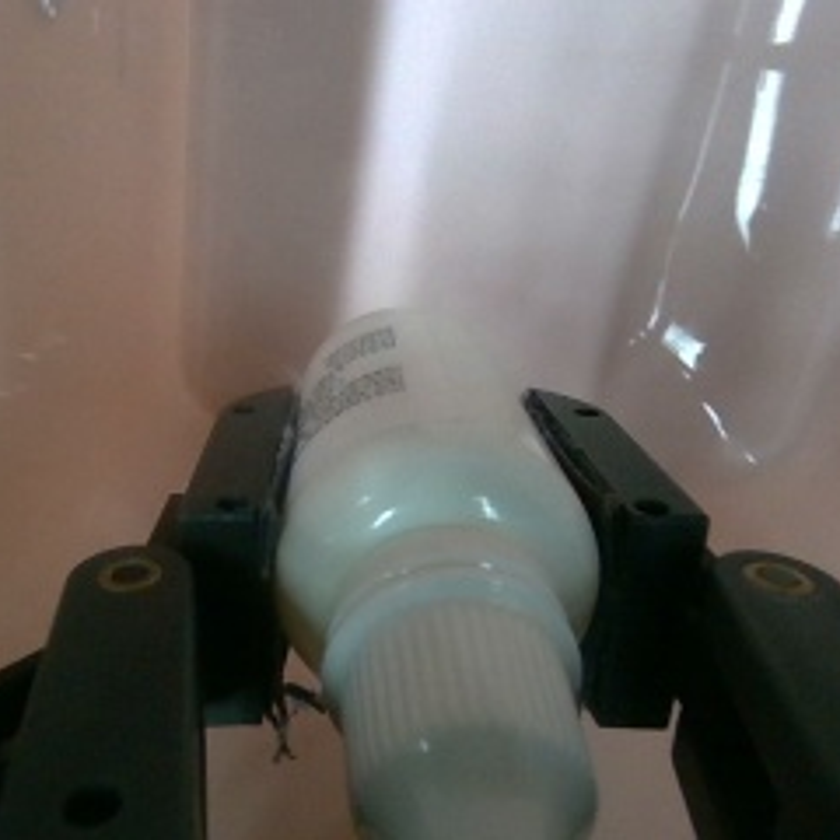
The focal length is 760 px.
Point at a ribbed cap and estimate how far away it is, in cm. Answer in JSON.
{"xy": [449, 677], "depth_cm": 6.0}
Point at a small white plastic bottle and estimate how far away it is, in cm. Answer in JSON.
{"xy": [439, 575], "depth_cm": 6.7}
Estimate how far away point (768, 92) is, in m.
0.146
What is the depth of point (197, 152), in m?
0.156
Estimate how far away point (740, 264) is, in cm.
16.0
